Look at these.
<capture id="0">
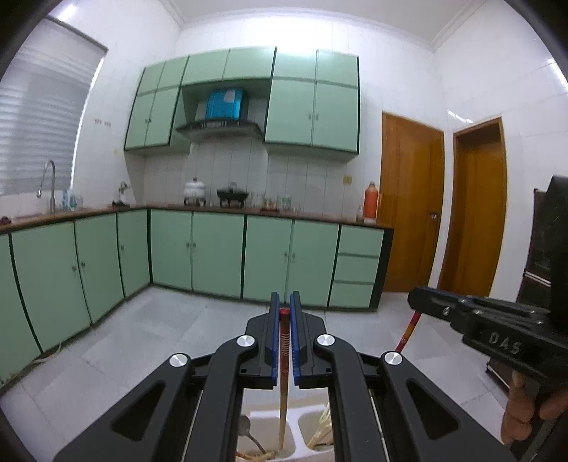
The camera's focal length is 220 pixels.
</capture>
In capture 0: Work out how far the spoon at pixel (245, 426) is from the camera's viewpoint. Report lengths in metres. 0.19 m
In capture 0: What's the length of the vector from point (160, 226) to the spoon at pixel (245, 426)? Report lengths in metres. 1.87 m
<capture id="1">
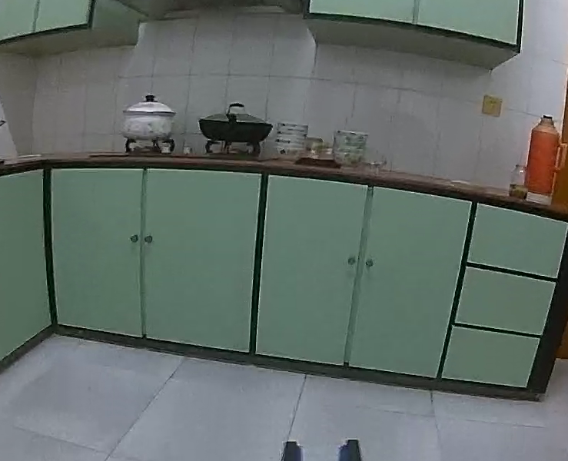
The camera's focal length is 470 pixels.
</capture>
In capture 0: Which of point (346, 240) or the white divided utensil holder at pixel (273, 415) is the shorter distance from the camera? the white divided utensil holder at pixel (273, 415)
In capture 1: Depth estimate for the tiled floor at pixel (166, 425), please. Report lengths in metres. 1.35 m
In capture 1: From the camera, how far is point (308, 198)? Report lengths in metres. 1.63 m
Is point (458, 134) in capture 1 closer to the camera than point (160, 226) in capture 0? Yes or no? no
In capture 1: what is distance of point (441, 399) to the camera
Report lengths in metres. 1.61 m
